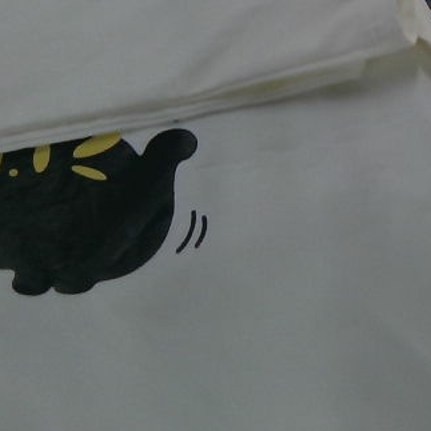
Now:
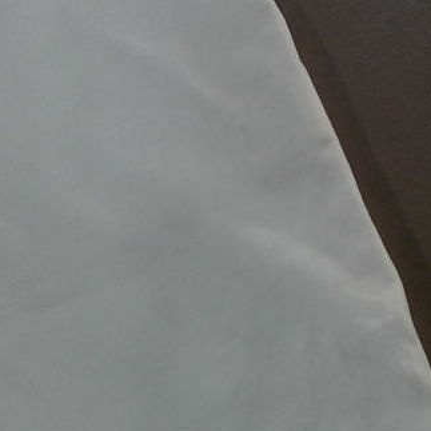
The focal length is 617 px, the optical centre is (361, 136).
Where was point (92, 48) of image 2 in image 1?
[373, 340]
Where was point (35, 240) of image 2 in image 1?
out of view
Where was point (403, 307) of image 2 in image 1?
out of view
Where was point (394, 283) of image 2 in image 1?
out of view
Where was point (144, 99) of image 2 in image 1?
[424, 417]
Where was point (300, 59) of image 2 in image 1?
out of view
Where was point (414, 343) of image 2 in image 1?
out of view
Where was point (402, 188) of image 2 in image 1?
out of view
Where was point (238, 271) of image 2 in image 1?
out of view
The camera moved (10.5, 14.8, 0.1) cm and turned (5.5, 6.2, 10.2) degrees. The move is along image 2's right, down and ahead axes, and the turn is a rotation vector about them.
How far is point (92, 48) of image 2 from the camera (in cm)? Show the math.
Same point in image 1: (373, 340)
Lens distortion: small
With the camera's turn undone = (373, 340) rotated by (-5.5, -6.2, -10.2) degrees = (348, 408)
Shift in y = 408 − 48 = 360 px
Pixels from centre = 408 − 136 = 272 px
Depth = (focal length × move down − pixels from centre × move ahead) ÷ shift = (617 × 14.8 − 272 × 0.1) ÷ 360 = (9131.6 − 27.2) ÷ 360 = 9104.4 ÷ 360 = 25.3 cm
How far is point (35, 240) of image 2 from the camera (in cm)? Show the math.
Same point in image 1: out of view, so can't triangulate
Depth by eye ≈ 23.0 cm
